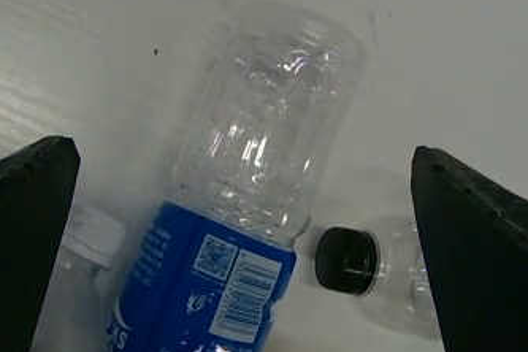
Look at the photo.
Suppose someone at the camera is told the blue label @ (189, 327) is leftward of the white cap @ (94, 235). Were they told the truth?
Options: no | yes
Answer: no
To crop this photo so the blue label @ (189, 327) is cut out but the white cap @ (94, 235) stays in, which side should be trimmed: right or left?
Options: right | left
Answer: right
